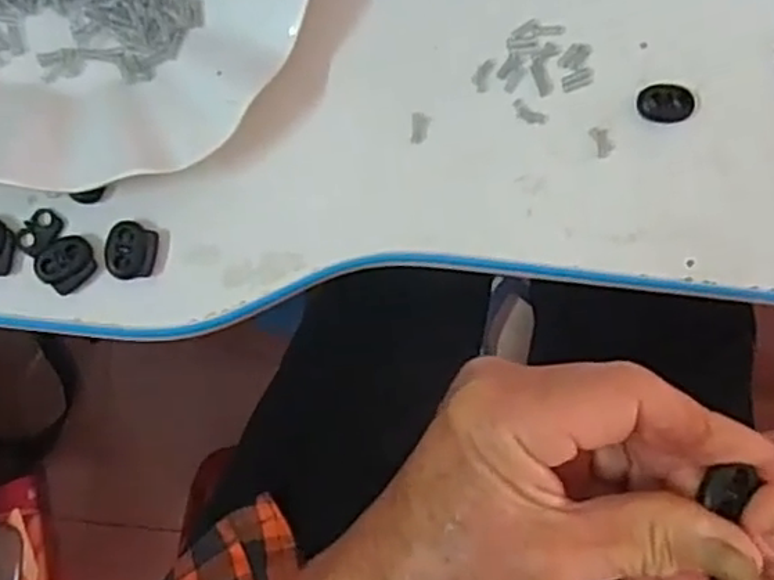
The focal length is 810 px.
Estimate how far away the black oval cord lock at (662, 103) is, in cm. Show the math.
Endpoints: (635, 103), (695, 103)
Actual size ≈ 2.3 cm
Size in pixels = 695 - 635 = 60 px
Distance = focal length · actual size / size in pixels = 810 · 2.3 / 60 = 31.0 cm
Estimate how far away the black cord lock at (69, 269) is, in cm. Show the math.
Endpoints: (44, 283), (89, 242)
Actual size ≈ 2.3 cm
Size in pixels = √((89 - 44)² + (283 - 242)²) = 61 px
Distance = focal length · actual size / size in pixels = 810 · 2.3 / 61 = 30.5 cm
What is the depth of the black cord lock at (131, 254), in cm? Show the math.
Endpoints: (130, 220), (130, 280)
Actual size ≈ 2.2 cm
Size in pixels = 280 - 220 = 60 px
Distance = focal length · actual size / size in pixels = 810 · 2.2 / 60 = 29.7 cm
